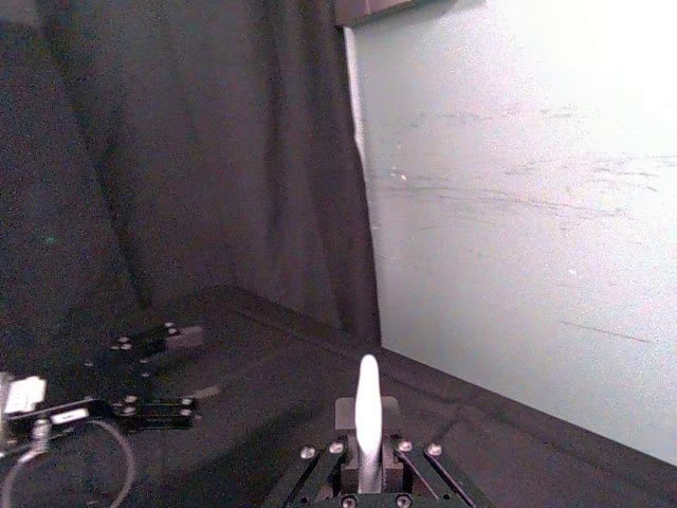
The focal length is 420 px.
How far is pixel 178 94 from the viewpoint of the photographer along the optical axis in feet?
2.430

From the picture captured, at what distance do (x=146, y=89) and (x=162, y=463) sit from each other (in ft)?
1.958

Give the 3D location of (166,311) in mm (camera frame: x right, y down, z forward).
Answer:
(-319, 107, 773)

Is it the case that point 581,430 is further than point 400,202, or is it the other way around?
point 400,202

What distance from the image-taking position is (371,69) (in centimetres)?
82.1

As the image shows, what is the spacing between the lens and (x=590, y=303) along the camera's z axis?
2.141 feet

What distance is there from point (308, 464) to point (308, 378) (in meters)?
0.416

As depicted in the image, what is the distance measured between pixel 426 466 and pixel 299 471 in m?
0.038

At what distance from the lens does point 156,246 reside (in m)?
0.791

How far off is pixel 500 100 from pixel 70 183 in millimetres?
707

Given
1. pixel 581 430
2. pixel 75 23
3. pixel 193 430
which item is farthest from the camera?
pixel 75 23

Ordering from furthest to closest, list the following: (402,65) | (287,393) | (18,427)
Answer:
(402,65), (287,393), (18,427)

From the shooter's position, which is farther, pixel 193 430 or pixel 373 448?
pixel 193 430

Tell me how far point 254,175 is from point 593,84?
595 mm

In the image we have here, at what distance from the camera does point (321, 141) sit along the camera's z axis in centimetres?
86.0

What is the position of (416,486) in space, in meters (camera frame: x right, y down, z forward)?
(0.023, 0.069, 0.123)

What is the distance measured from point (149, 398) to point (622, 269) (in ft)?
2.095

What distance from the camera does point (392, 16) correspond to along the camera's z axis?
751 mm

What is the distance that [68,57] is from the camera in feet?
2.082

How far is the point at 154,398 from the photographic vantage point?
0.337 m

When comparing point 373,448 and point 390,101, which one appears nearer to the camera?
point 373,448

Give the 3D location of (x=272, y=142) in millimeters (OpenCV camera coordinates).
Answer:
(-132, -226, 839)

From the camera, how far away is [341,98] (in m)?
0.835
